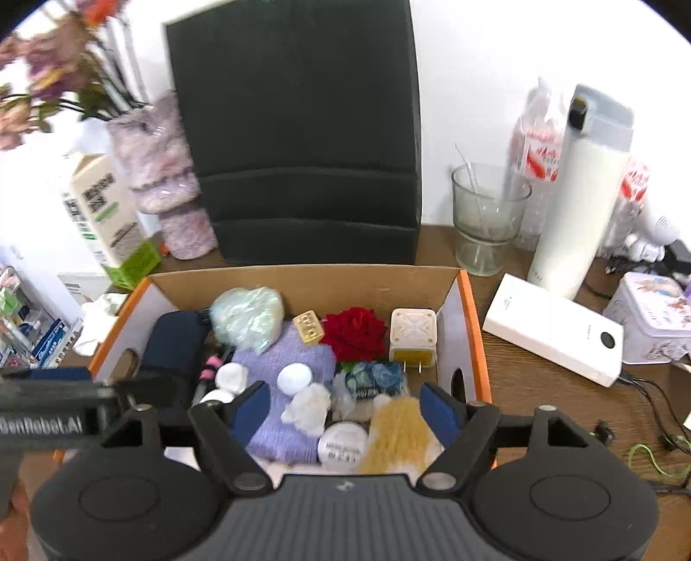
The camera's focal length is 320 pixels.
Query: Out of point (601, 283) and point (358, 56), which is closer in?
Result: point (358, 56)
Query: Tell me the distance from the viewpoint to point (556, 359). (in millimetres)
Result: 247 mm
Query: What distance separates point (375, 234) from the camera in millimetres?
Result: 326 mm
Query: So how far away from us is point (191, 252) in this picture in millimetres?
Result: 418 mm
